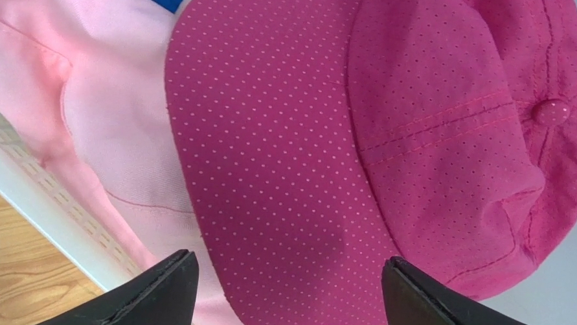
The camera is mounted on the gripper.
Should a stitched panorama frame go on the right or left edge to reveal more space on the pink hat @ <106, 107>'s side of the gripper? Left
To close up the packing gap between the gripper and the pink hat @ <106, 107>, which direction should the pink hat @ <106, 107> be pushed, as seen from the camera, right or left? Right
